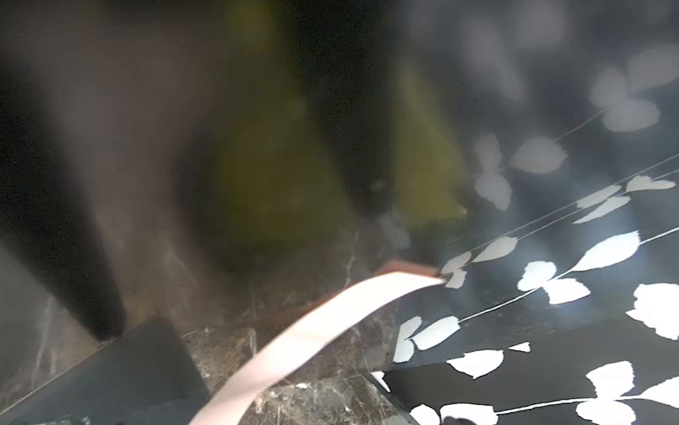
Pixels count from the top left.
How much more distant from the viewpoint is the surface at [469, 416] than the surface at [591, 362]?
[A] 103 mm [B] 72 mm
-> A
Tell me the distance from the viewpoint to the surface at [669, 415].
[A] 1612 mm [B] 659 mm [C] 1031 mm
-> B
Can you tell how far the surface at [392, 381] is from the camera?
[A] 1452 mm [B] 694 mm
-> B
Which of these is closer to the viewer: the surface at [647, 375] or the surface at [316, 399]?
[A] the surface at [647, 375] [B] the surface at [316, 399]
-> B
